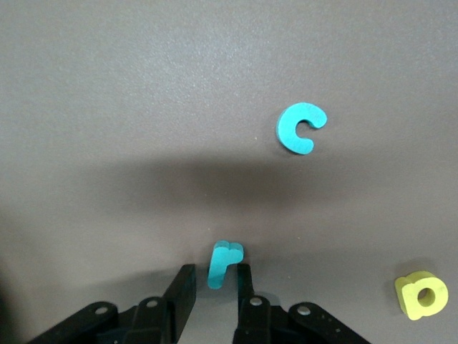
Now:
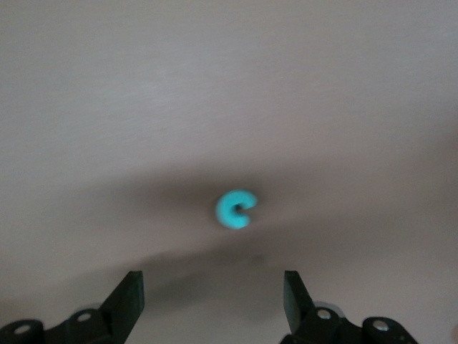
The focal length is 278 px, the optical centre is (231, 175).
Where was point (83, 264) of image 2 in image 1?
[95, 180]
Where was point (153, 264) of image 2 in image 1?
[182, 191]
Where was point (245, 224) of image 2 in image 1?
[309, 149]
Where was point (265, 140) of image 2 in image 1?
[350, 34]
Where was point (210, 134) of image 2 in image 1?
[273, 19]
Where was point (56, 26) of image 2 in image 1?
out of view
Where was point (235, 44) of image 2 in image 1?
out of view
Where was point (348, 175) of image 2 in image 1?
out of view
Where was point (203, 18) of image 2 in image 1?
out of view
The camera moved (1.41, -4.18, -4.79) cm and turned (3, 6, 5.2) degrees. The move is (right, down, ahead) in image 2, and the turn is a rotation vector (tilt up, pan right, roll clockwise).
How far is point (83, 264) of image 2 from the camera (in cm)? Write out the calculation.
In image 1: (95, 180)
Lens distortion: small
With the camera's turn undone = (95, 180) rotated by (-3, -6, -5.2) degrees = (58, 210)
Parallax in y = 210 - 264 = -54 px
Pixels from centre = 210 - 175 = 35 px
Depth = (focal length * move down - pixels from centre * move ahead) / parallax = (278 * (-4.18) - 35 * (-4.79)) / (-54) = (-1162.04 - (-167.65)) / (-54) = -994.39 / (-54) = 18.4 cm
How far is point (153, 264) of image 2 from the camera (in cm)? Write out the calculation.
In image 1: (182, 191)
Lens distortion: small
With the camera's turn undone = (182, 191) rotated by (-3, -6, -5.2) degrees = (153, 212)
Parallax in y = 212 - 264 = -52 px
Pixels from centre = 212 - 175 = 37 px
Depth = (focal length * move down - pixels from centre * move ahead) / parallax = (278 * (-4.18) - 37 * (-4.79)) / (-52) = (-1162.04 - (-177.23)) / (-52) = -984.81 / (-52) = 18.9 cm
